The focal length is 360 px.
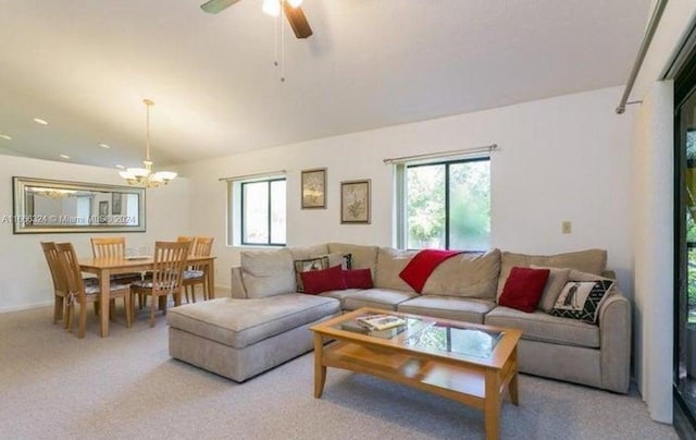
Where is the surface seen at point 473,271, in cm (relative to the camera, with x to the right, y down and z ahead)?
(122, 50, 346)

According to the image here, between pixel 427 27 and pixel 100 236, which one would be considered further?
pixel 100 236

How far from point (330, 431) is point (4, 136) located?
791cm

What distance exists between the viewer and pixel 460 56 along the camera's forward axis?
3.05 m

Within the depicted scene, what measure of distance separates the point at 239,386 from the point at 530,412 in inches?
73.8

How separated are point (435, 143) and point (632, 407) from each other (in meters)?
2.92

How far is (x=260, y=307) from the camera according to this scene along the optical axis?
116 inches

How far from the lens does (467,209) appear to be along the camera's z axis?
4.07m

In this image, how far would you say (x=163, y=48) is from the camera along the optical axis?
3.45 m

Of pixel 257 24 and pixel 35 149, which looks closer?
pixel 257 24

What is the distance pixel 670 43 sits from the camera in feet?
5.90

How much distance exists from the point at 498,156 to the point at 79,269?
4.46 meters

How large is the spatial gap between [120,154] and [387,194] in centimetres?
539

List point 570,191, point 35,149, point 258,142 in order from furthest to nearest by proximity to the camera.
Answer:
point 35,149
point 258,142
point 570,191

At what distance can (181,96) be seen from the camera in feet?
14.3

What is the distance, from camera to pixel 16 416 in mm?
2088

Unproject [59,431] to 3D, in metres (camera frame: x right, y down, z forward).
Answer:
(-1.57, 1.15, 1.94)

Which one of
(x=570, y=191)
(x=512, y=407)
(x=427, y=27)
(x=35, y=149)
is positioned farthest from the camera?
(x=35, y=149)

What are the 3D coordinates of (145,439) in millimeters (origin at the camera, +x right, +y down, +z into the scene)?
(-1064, 1150, 1868)

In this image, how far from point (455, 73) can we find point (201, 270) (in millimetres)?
3953

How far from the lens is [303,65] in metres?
3.50

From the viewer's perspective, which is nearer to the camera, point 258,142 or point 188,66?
point 188,66

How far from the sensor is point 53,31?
3.33 meters
